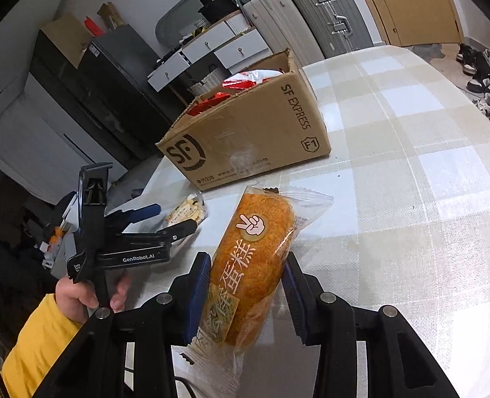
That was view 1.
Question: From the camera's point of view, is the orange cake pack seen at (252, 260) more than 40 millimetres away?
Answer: yes

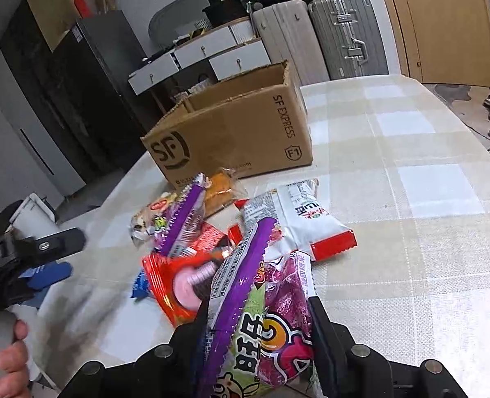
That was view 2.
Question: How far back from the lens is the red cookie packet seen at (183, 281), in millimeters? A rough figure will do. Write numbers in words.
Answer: one hundred sixty-three millimetres

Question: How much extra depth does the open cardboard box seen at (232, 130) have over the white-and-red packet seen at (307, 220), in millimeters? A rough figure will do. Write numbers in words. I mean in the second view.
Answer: one hundred ten millimetres

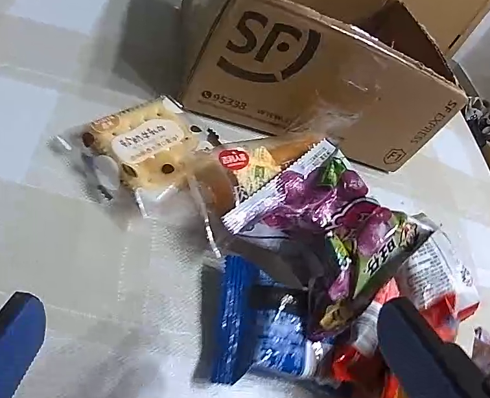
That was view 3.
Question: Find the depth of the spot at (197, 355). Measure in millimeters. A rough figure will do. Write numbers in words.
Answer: one hundred ninety-eight millimetres

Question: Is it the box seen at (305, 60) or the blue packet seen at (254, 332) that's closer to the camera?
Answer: the blue packet

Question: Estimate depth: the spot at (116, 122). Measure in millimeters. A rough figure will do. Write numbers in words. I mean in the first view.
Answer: two thousand eighty-two millimetres

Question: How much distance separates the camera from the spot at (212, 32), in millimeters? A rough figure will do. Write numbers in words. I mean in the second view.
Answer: one thousand three hundred eighty millimetres

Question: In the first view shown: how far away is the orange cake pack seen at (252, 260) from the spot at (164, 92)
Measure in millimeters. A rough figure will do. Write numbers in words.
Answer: two thousand one hundred eighty-five millimetres

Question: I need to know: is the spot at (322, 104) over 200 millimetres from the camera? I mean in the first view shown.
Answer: yes

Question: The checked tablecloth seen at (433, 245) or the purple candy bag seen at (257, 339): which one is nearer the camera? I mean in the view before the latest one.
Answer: the purple candy bag

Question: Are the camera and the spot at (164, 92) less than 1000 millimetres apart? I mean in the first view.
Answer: no

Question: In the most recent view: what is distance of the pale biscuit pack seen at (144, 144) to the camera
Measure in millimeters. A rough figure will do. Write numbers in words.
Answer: two hundred forty-one millimetres

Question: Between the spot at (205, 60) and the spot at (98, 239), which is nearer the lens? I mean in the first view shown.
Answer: the spot at (98, 239)

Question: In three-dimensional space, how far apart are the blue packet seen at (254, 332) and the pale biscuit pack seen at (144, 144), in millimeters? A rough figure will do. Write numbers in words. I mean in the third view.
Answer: one hundred thirty millimetres

